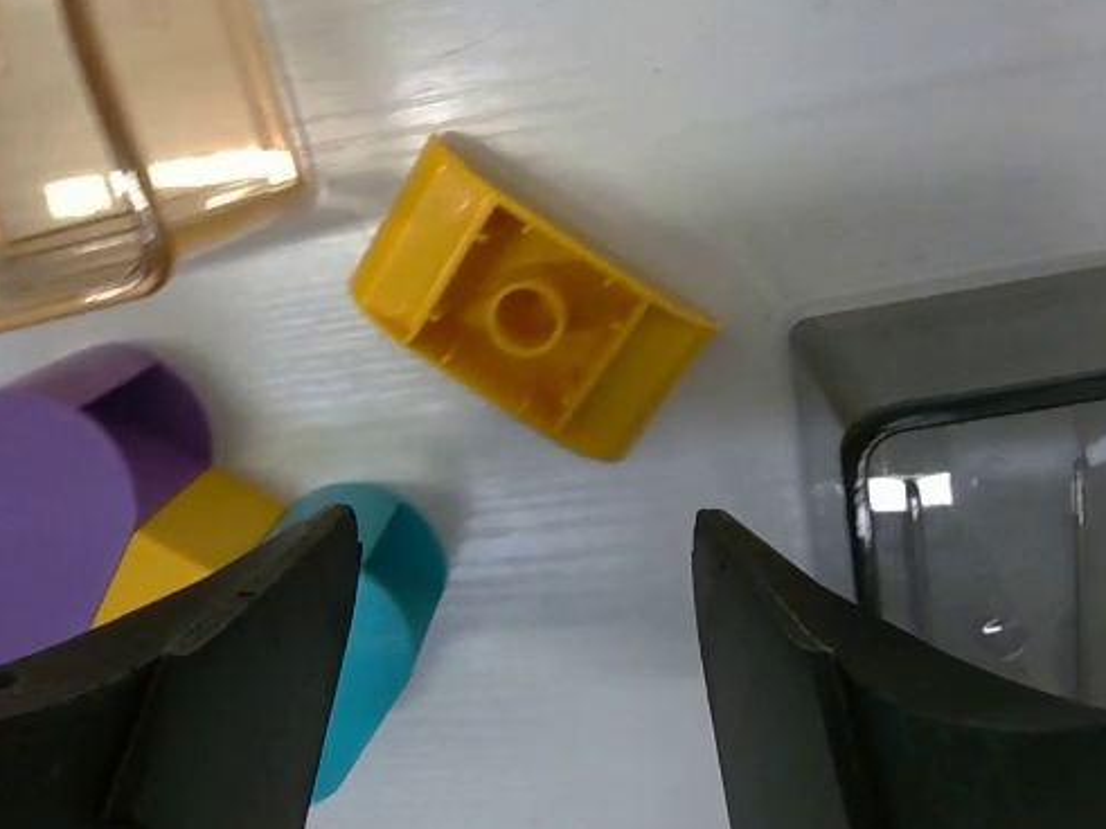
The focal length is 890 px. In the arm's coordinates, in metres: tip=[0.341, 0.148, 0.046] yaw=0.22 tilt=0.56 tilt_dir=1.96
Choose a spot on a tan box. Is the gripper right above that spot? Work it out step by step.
Tan box: pixel (19, 109)
Spot straight below the gripper: (546, 457)
Error right in the picture ≈ -0.099 m
Error up in the picture ≈ 0.068 m
Picture right, in the arm's axes = (cos(yaw), sin(yaw)) = (cos(0.22), sin(0.22)) = (0.976, 0.218)
Picture up, in the arm's axes = (-sin(yaw), cos(yaw)) = (-0.218, 0.976)
Move = error right × picture right + error up × picture up = -0.099 × (0.976, 0.218) + 0.068 × (-0.218, 0.976) = (-0.111, 0.045) m
Target = tip + move = (0.341, 0.148) + (-0.111, 0.045) = (0.230, 0.193) m
Length of the move = √((-0.111)² + 0.045²) = 0.120 m
Lined up (within 0.02 m)? 0.120 ≥ 0.02, so no
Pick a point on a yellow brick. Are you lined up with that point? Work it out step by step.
Yellow brick: pixel (530, 330)
Spot straight below the gripper: (546, 457)
Error right in the picture ≈ 0.000 m
Error up in the picture ≈ 0.031 m
Picture right, in the arm's axes = (cos(yaw), sin(yaw)) = (cos(0.22), sin(0.22)) = (0.976, 0.218)
Picture up, in the arm's axes = (-sin(yaw), cos(yaw)) = (-0.218, 0.976)
Move = error right × picture right + error up × picture up = 0.000 × (0.976, 0.218) + 0.031 × (-0.218, 0.976) = (-0.007, 0.030) m
Target = tip + move = (0.341, 0.148) + (-0.007, 0.030) = (0.334, 0.178) m
Length of the move = √((-0.007)² + 0.030²) = 0.031 m
Lined up (within 0.02 m)? 0.031 ≥ 0.02, so no
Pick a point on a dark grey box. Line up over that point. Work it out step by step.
Dark grey box: pixel (1032, 465)
Spot straight below the gripper: (546, 457)
Error right in the picture ≈ 0.096 m
Error up in the picture ≈ 0.001 m
Picture right, in the arm's axes = (cos(yaw), sin(yaw)) = (cos(0.22), sin(0.22)) = (0.976, 0.218)
Picture up, in the arm's axes = (-sin(yaw), cos(yaw)) = (-0.218, 0.976)
Move = error right × picture right + error up × picture up = 0.096 × (0.976, 0.218) + 0.001 × (-0.218, 0.976) = (0.093, 0.022) m
Target = tip + move = (0.341, 0.148) + (0.093, 0.022) = (0.434, 0.170) m
Length of the move = √(0.093² + 0.022²) = 0.096 m
Lined up before the move (within 0.02 m)? 0.096 ≥ 0.02, so no
